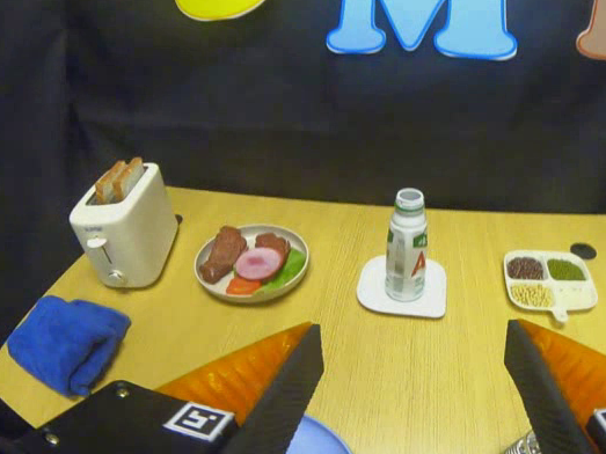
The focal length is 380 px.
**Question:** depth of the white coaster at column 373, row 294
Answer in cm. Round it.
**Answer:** 59 cm

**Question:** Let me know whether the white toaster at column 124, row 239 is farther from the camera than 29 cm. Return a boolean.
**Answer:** true

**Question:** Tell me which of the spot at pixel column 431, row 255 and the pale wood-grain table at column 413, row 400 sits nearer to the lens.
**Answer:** the pale wood-grain table at column 413, row 400

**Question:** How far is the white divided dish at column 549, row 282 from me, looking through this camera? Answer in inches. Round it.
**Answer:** 20 in

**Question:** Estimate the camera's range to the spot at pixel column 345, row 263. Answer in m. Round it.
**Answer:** 0.67 m

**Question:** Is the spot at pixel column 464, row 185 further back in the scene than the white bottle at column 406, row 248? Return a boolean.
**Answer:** true

